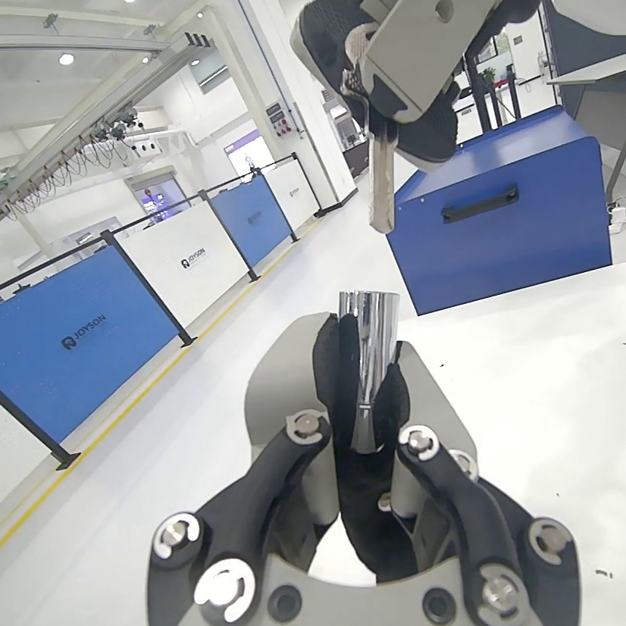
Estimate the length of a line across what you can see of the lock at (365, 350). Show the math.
Actual size: about 4.9 cm
Edge pixels: (358, 453), (370, 291)
Size in pixels = sqrt((370 - 358)^2 + (453 - 291)^2) = 162 px
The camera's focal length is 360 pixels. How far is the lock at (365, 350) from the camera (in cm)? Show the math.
Depth = focal length * actual size / size in pixels = 360 * 4.9 / 162 = 10.9 cm
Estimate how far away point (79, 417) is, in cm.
260.9
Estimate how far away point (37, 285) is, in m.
2.498
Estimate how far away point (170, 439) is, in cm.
211.3
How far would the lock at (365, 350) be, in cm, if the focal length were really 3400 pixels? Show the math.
Depth = focal length * actual size / size in pixels = 3400 * 4.9 / 162 = 102.8 cm
